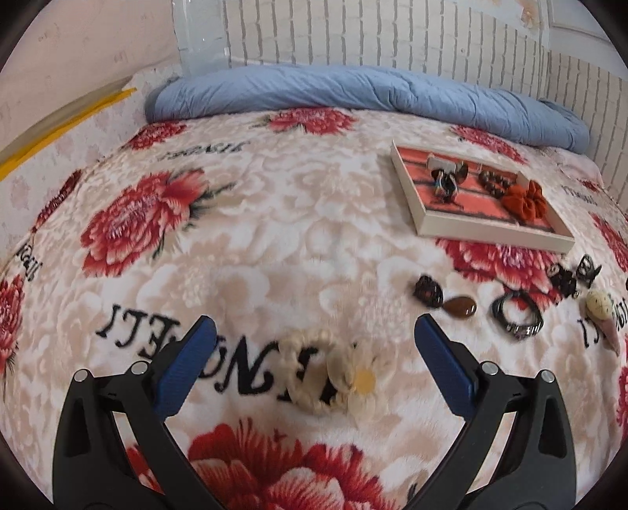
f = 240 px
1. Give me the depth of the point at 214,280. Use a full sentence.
From the viewpoint of this photo, the point at 214,280 is 23.3 centimeters away.
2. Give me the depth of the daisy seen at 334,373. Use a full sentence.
From the viewpoint of this photo, the daisy seen at 334,373 is 14.7 centimeters away.
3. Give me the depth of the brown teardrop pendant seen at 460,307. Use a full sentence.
From the viewpoint of this photo, the brown teardrop pendant seen at 460,307 is 20.3 centimeters away.
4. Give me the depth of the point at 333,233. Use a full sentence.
From the viewpoint of this photo, the point at 333,233 is 27.8 centimeters away.
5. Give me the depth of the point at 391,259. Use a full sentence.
From the viewpoint of this photo, the point at 391,259 is 25.2 centimeters away.
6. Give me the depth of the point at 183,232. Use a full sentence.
From the viewpoint of this photo, the point at 183,232 is 28.4 centimeters away.
